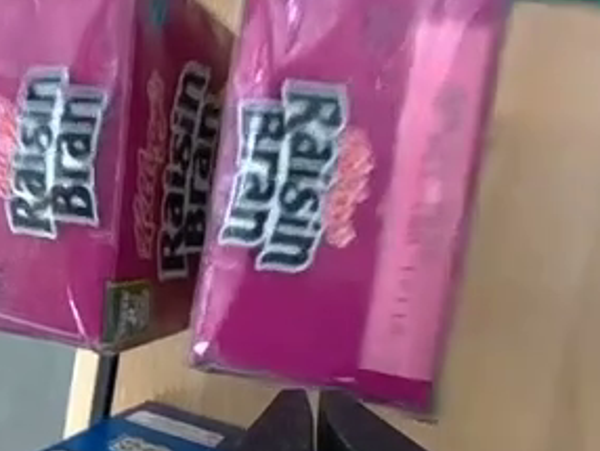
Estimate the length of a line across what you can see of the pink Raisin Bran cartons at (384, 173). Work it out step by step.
Actual size ≈ 4.3 cm
Edges: (221, 144), (473, 189)
Apparent size = √((473 - 221)² + (189 - 144)²) = 256 px
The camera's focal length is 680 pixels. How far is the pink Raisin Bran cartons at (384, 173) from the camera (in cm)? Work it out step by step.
Distance from the camera = focal length × actual size / apparent size = 680 × 4.3 / 256 = 11.4 cm
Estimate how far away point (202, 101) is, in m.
0.153
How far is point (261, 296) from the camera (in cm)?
11.8
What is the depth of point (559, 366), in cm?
21.2
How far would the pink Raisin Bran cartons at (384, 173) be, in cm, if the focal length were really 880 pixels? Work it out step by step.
Distance from the camera = focal length × actual size / apparent size = 880 × 4.3 / 256 = 14.8 cm
